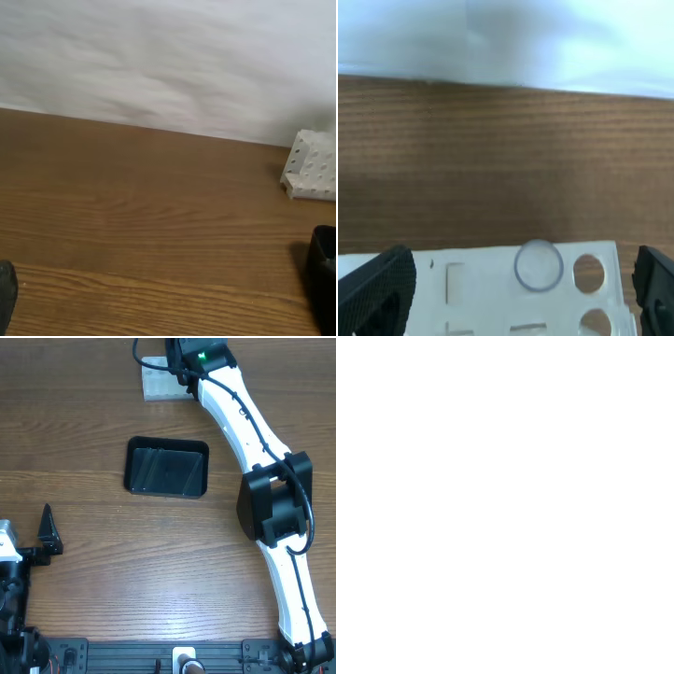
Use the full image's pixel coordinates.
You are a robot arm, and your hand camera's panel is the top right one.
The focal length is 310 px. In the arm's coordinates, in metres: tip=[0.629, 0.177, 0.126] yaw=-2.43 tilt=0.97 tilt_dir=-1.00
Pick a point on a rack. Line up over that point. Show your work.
Rack: pixel (506, 279)
Where the gripper would land: (513, 267)
Gap right in the image: about -0.003 m
Gap up in the image: about -0.004 m
Image right, in the arm's axes = (cos(yaw), sin(yaw)) = (cos(-2.43), sin(-2.43)) = (-0.757, -0.653)
Image up, in the arm's axes = (-sin(yaw), cos(yaw)) = (0.653, -0.757)
Move = gap right * image right + gap up * image up = -0.003 * (-0.757, -0.653) + (-0.004) * (0.653, -0.757) = (0.000, 0.005) m
Target = tip + move = (0.629, 0.177) + (0.000, 0.005) = (0.629, 0.182) m
Length of the move = sqrt(0.000^2 + 0.005^2) = 0.005 m
Lined up to begin with (within 0.02 m)? 0.005 < 0.02, so yes
